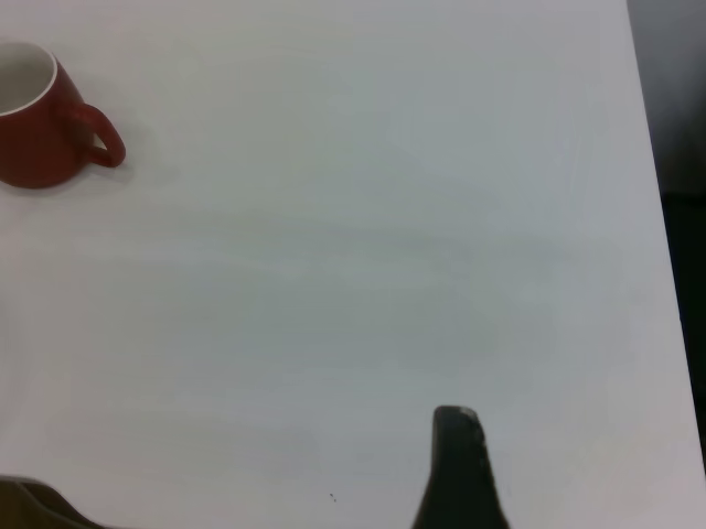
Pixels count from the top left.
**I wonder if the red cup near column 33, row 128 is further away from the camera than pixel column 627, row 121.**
no

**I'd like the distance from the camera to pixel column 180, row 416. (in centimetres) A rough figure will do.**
47 cm

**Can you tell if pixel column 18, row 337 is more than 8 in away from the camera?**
yes

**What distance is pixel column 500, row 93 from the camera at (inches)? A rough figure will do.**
24 in

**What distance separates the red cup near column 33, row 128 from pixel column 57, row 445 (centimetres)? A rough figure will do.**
23 cm

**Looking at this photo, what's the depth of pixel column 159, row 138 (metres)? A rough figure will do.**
0.58 m

